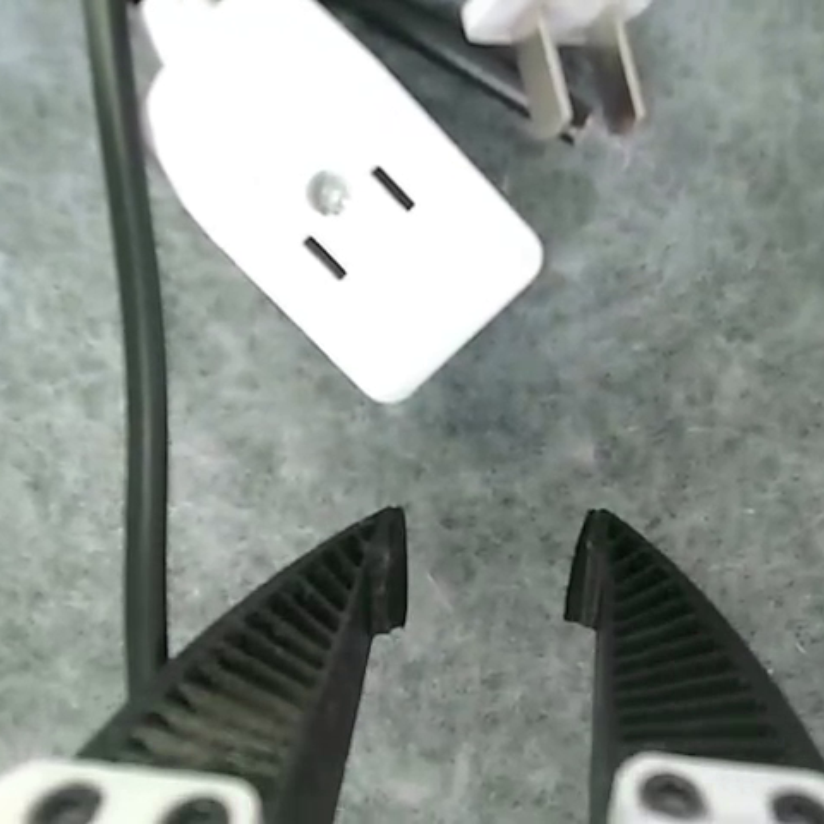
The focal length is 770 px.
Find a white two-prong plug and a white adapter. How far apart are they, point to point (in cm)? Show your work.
White two-prong plug: pixel (536, 26), depth ~ 10.0 cm
White adapter: pixel (308, 163), depth ~ 9.6 cm
Gap across the image ~ 3.4 cm
Depth gap = 10.0 - 9.6 = 0.4 cm
Total distance = sqrt(gap across the image**2 + depth gap**2) = sqrt(3.4**2 + 0.4**2) = 3.4 cm
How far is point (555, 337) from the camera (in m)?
0.124
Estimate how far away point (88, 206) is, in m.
0.114
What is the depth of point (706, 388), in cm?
12.7
